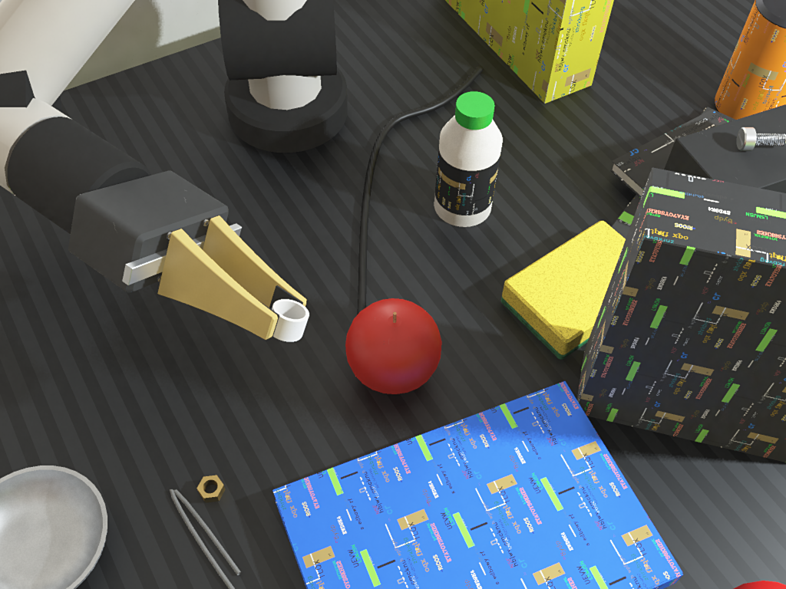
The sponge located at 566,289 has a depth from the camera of 68.8 centimetres.
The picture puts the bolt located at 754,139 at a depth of 69.7 centimetres.
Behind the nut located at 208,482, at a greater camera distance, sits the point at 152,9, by 31.6 centimetres.
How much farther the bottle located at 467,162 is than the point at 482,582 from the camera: 13.7 centimetres.
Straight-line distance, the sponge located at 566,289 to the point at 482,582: 24.3 centimetres.
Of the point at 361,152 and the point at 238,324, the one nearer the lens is the point at 238,324.
